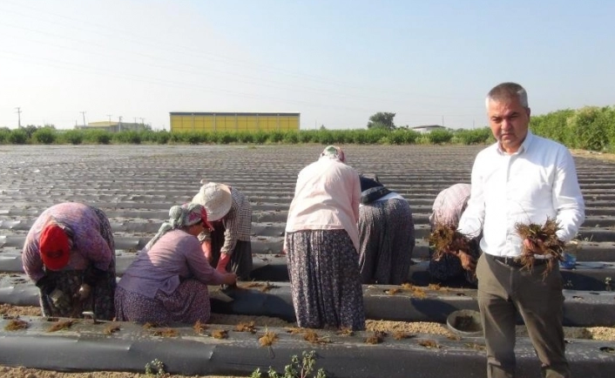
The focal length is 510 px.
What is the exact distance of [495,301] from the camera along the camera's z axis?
2.06 metres

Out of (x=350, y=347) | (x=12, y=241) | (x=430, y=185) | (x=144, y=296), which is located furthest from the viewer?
(x=430, y=185)

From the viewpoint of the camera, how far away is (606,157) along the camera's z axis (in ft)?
52.7

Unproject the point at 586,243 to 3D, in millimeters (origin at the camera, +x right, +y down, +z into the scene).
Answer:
(2443, 476, 4424)

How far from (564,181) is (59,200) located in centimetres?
723

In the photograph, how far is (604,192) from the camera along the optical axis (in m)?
7.41

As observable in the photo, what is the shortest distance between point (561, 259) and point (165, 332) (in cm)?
192

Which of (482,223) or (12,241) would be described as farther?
(12,241)

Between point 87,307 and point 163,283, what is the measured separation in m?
0.59

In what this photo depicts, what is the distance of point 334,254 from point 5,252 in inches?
135

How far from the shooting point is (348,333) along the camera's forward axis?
257cm

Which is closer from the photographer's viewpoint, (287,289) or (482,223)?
(482,223)

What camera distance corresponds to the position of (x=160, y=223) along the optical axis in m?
5.72

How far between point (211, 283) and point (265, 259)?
1.19 metres

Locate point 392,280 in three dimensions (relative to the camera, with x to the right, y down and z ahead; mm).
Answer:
(624, 675, 3736)

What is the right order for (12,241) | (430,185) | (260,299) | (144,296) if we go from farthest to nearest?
(430,185)
(12,241)
(260,299)
(144,296)

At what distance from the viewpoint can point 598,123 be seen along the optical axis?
18.9 metres

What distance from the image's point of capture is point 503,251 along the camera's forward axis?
6.51 feet

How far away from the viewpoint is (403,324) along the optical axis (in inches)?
125

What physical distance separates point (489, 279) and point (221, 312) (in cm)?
195

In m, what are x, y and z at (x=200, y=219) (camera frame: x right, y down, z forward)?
(-0.64, 0.18, 3.07)

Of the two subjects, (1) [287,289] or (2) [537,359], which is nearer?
(2) [537,359]

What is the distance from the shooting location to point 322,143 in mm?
34737
